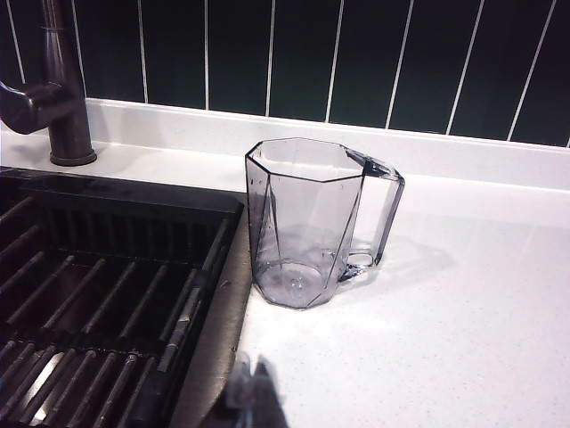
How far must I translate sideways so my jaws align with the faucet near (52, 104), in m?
I'd say 0.235 metres left.
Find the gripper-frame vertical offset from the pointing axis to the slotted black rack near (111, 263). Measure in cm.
Move 18.1 centimetres down.
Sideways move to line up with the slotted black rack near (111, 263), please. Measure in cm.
Best guess: 18.0 centimetres left.
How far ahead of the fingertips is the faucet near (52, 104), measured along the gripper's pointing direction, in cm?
Around 33.5 centimetres forward.
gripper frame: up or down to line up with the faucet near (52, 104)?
It's down.
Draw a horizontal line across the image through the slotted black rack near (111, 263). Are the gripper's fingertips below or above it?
In the image, the gripper's fingertips are below the slotted black rack near (111, 263).
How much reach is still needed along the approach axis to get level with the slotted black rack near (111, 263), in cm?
That'd be 26.3 centimetres.
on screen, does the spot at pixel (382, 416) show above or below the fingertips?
The spot at pixel (382, 416) appears below the fingertips in the shot.
